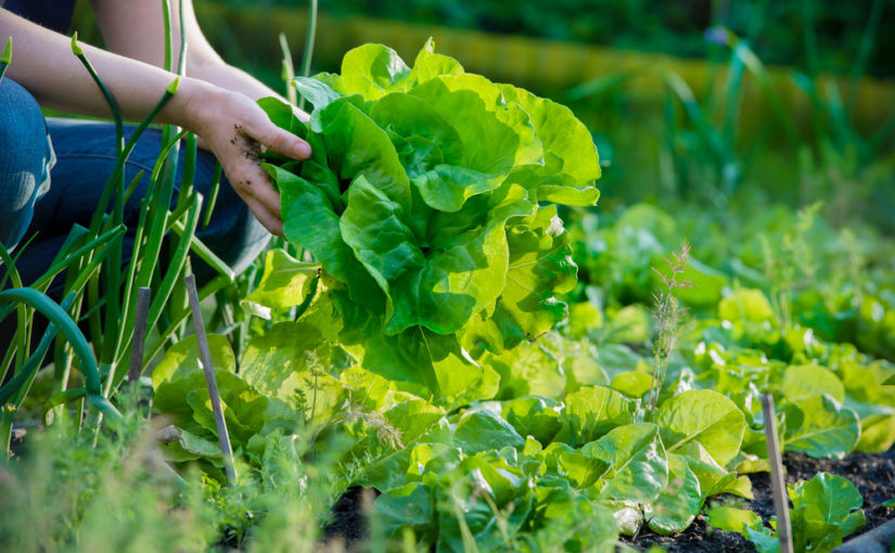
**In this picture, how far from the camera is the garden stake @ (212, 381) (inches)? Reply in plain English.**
In this image, the depth of the garden stake @ (212, 381) is roughly 46.7 inches.

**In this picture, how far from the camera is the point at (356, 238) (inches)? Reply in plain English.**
In this image, the depth of the point at (356, 238) is roughly 47.2 inches.

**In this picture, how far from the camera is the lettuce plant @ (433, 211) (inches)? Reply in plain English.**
In this image, the depth of the lettuce plant @ (433, 211) is roughly 50.0 inches.

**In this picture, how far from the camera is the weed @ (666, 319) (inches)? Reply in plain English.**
In this image, the depth of the weed @ (666, 319) is roughly 52.4 inches.

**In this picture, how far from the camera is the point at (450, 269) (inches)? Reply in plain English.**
In this image, the depth of the point at (450, 269) is roughly 48.2 inches.

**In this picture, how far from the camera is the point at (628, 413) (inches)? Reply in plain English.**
In this image, the depth of the point at (628, 413) is roughly 54.2 inches.

